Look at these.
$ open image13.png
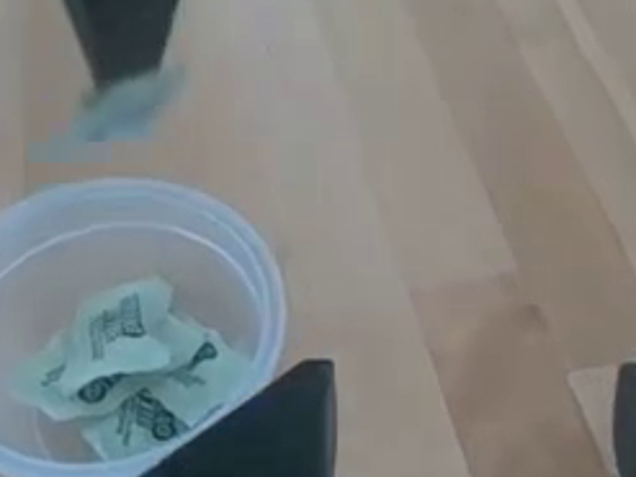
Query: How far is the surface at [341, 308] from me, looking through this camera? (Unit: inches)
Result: 12.5 inches
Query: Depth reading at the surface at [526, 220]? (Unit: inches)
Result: 13.7 inches
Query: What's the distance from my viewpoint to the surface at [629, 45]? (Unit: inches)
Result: 16.7 inches
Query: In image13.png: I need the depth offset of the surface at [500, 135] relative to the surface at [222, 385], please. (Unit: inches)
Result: 4.3 inches
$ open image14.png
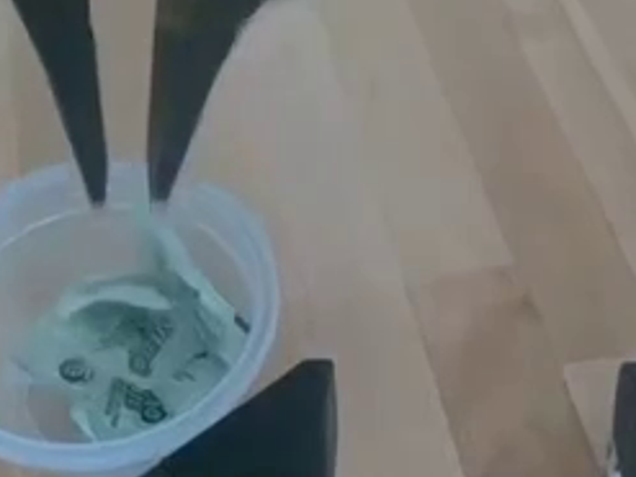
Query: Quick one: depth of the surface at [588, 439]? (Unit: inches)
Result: 11.2 inches
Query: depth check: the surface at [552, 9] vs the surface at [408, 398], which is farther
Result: The surface at [552, 9]
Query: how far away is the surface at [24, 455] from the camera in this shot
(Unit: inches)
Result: 8.6 inches
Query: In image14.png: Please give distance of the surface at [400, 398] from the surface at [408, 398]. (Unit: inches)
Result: 0.1 inches
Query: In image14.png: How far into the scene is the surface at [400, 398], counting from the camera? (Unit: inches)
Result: 11.5 inches
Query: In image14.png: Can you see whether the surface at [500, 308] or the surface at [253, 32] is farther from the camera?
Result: The surface at [253, 32]
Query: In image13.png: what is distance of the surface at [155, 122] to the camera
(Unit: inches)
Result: 14.8 inches
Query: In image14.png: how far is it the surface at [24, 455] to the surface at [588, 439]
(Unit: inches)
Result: 7.2 inches
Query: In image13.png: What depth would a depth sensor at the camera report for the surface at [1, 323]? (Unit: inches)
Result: 10.9 inches
